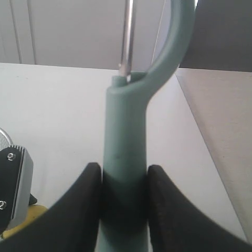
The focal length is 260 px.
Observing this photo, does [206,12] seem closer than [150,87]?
No

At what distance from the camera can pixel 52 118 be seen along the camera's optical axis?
581 mm

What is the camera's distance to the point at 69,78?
71.4cm

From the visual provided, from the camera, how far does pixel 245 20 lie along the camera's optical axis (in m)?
0.974

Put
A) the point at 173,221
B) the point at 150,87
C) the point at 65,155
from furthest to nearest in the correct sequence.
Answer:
1. the point at 65,155
2. the point at 150,87
3. the point at 173,221

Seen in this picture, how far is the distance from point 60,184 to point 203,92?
47.5 cm

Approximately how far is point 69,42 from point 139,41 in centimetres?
30.4

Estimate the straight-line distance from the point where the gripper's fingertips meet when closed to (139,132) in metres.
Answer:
0.031

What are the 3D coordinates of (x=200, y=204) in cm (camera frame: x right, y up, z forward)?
(12.9, -13.4, 45.6)

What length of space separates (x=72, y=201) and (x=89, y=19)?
1069 millimetres

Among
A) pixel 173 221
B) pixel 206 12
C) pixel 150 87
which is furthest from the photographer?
pixel 206 12

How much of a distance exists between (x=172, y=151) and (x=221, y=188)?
0.115 m

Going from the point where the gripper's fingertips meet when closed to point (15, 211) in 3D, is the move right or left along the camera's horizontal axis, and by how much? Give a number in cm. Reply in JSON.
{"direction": "left", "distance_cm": 8.7}

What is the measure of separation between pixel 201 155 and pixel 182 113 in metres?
0.139

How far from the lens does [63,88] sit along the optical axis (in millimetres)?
671

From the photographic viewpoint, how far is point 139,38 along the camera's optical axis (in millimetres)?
1123

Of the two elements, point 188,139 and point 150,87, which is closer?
point 150,87

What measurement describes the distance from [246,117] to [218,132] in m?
0.114

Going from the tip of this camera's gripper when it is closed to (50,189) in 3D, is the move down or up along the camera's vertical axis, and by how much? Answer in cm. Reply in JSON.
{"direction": "down", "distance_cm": 8.0}

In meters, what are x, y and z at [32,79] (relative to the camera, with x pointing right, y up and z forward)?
(-0.250, 0.123, 0.686)

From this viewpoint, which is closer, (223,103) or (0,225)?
(0,225)

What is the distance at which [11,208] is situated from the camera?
20.4 cm

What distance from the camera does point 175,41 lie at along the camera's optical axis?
10.5 centimetres

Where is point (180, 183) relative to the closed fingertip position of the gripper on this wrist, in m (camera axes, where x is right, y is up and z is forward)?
(0.099, -0.077, 0.363)

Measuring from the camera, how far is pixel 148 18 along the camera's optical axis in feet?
3.500

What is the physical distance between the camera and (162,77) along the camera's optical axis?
0.105 m

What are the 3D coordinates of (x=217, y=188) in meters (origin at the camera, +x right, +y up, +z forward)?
(0.167, -0.114, 0.484)
